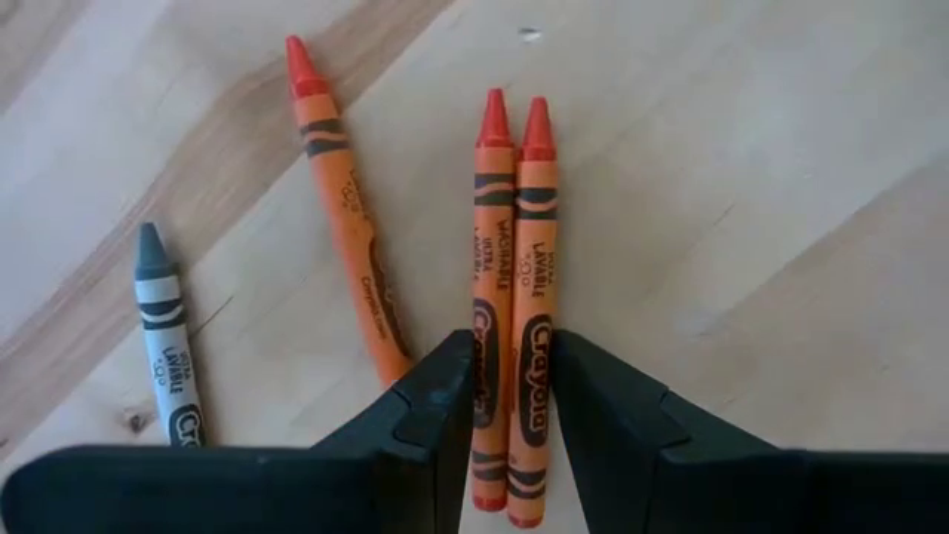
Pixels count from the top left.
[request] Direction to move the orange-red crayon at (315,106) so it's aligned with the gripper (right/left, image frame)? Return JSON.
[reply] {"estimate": "right"}
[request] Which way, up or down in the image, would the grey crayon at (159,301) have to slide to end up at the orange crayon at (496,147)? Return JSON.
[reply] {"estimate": "up"}
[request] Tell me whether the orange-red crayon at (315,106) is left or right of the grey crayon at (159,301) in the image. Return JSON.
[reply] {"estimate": "right"}
